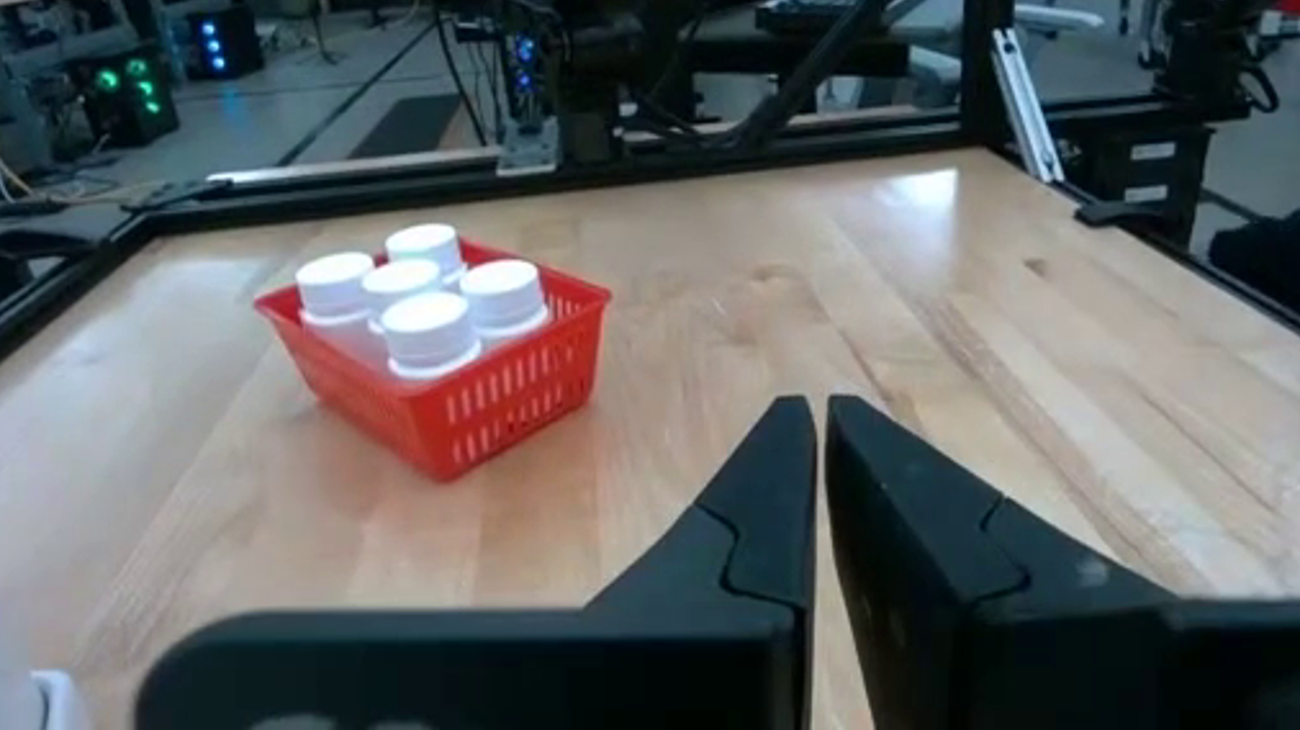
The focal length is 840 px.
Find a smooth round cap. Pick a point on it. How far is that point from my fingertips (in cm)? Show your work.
Where the fingertips would meet: at (811, 421), depth ≈ 11.0 cm
Smooth round cap: at (427, 322), depth ≈ 35.5 cm
Forward = object depth − fingertip depth = 35.5 − 11.0 = 24.5 cm
Right of the fingertips ≈ -14.1 cm
Down from the fingertips ≈ 0.1 cm
Total distance = √(forward² + right² + down²) = √(24.5² + (-14.1)² + 0.1²) = 28.3 cm
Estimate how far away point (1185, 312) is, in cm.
46.7
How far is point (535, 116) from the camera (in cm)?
76.2
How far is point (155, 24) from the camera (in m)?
3.943
